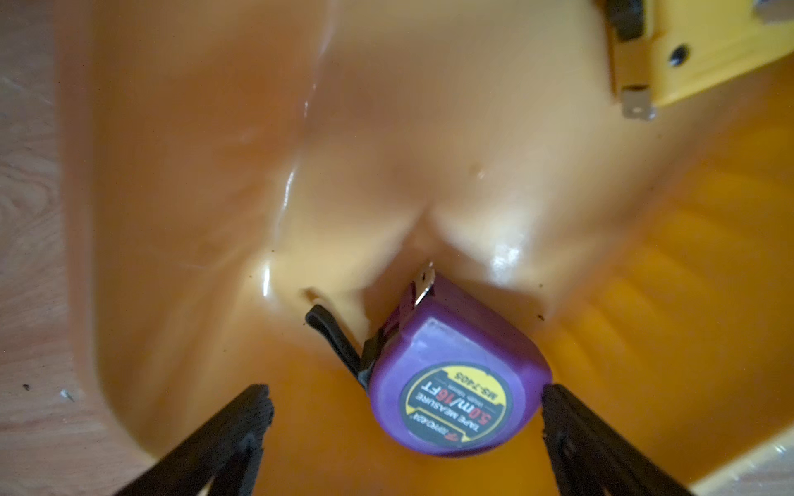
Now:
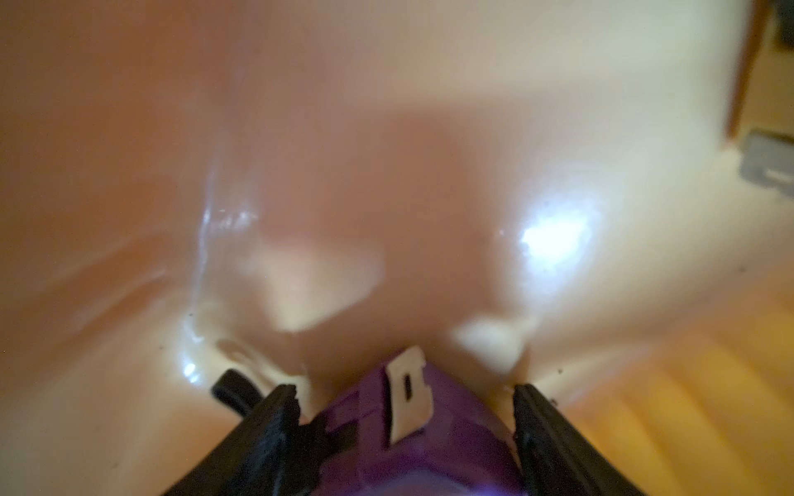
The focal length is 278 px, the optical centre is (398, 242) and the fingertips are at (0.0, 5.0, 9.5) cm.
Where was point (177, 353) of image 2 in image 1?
[261, 282]
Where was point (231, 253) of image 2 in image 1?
[304, 207]
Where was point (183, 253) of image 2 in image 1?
[275, 196]
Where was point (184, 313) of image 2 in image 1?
[268, 248]
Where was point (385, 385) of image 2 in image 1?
[413, 287]
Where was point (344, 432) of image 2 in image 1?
[391, 330]
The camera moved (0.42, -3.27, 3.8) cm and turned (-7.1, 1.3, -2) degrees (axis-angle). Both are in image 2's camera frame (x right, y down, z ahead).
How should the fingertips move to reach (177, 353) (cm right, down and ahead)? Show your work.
Match in image 1: (261, 282)
Lens distortion: small
Without the rotation = (261, 282) rotated by (7.1, -1.3, 2) degrees = (254, 243)
Disparity in y = 243 − 353 = -110 px
Pixels from centre = 243 − 242 = 1 px
Depth = (focal length × move down − pixels from centre × move ahead) ÷ disparity = (278 × (-3.27) − 1 × 3.8) ÷ (-110) = (-909.06 − 3.8) ÷ (-110) = -912.86 ÷ (-110) = 8.3 cm
Right of the camera ≈ -6.6 cm
Down from the camera ≈ 3.1 cm
From the fingertips = (right, down, depth) − fingertips = (-6.6, 3.1, 8.3) − (0.0, 5.0, 9.5) = (-6.6, -1.9, -1.2) cm
Between the fingers? no
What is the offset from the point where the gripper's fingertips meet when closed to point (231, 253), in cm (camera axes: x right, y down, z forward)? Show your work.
Match in image 1: (304, 207)
Lens distortion: small
Without the rotation = (304, 207) rotated by (7.1, -1.3, 2) degrees = (296, 167)
Disparity in y = 167 − 253 = -86 px
Pixels from centre = 167 − 242 = -75 px
Depth = (focal length × move down − pixels from centre × move ahead) ÷ disparity = (278 × (-3.27) − (-75) × 3.8) ÷ (-86) = (-909.06 − (-285)) ÷ (-86) = -624.06 ÷ (-86) = 7.3 cm
Right of the camera = (x − centre x) × depth ÷ focal length = (231 − 398) × 7.3 ÷ 278 = -4.4 cm
Down from the camera = (y − centre y) × depth ÷ focal length = (253 − 242) × 7.3 ÷ 278 = 0.3 cm
From the fingertips = (right, down, depth) − fingertips = (-4.4, 0.3, 7.3) − (0.0, 5.0, 9.5) = (-4.4, -4.7, -2.2) cm
Between the fingers? no
